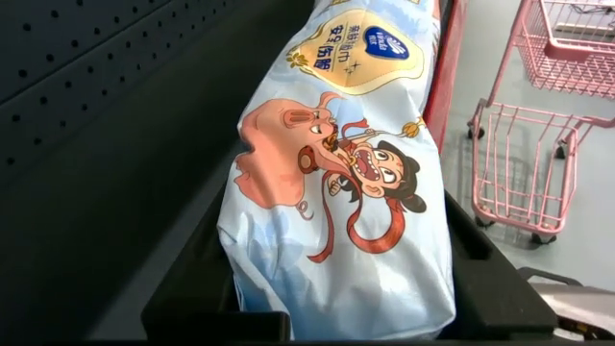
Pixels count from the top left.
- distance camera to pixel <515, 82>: 1.78 metres
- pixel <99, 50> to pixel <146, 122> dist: 0.08 metres
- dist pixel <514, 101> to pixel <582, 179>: 0.54 metres
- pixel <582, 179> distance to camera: 1.35 metres
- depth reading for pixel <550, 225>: 1.22 metres
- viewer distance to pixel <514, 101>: 1.68 metres
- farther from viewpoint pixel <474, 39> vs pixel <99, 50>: pixel <474, 39>
